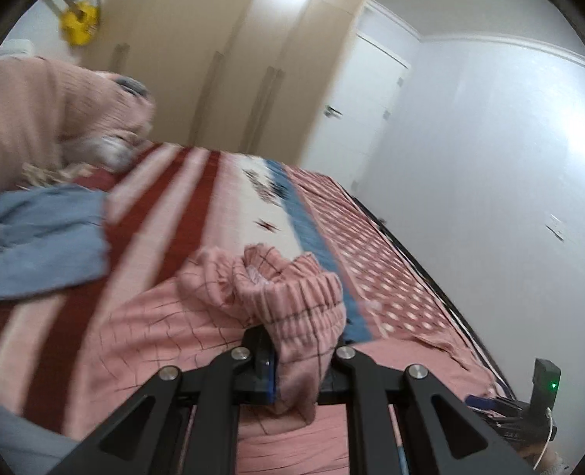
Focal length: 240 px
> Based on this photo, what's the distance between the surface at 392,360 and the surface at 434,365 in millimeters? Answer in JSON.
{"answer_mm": 96}
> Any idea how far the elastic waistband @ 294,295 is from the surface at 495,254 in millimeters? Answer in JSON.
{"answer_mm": 1829}
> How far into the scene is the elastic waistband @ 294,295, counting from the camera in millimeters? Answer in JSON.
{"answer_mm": 83}
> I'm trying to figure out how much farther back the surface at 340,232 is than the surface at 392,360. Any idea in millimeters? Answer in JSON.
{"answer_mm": 380}
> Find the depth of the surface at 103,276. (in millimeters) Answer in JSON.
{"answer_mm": 275}
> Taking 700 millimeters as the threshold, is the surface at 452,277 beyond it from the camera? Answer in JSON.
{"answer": true}
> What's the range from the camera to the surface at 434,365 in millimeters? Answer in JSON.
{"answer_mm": 316}
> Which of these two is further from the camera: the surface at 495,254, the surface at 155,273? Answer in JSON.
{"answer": "surface at 495,254"}
